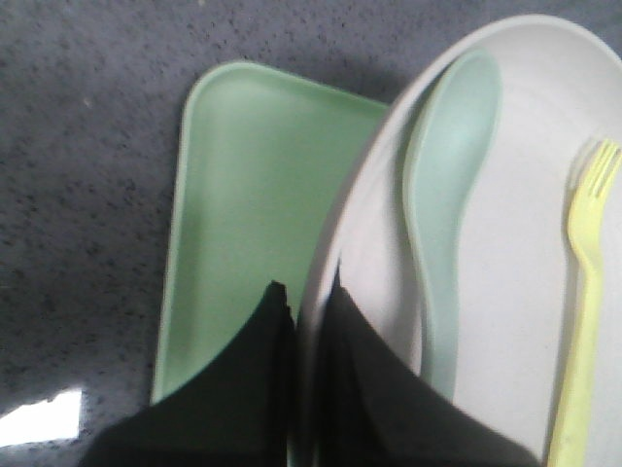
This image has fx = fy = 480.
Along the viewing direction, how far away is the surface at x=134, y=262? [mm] 197 mm, roughly.
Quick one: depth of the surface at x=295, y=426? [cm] I'd say 10.7 cm.
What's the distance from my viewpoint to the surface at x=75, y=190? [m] The depth is 0.188 m.
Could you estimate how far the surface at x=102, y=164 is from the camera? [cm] Depth: 19.5 cm.
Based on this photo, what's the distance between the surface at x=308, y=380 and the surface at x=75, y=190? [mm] Close to 130 mm.
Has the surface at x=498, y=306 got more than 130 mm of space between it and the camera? Yes.
